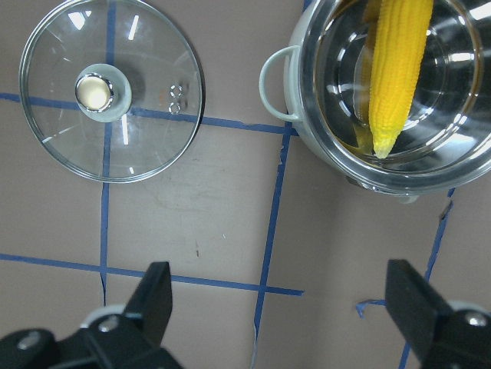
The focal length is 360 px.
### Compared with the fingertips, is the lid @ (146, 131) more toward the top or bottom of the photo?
The lid @ (146, 131) is closer to the top edge than the fingertips.

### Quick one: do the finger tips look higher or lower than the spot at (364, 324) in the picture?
In the picture, the finger tips appear higher than the spot at (364, 324).

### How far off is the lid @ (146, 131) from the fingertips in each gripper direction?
161 millimetres left, 40 millimetres up and 334 millimetres forward, relative to the hand.

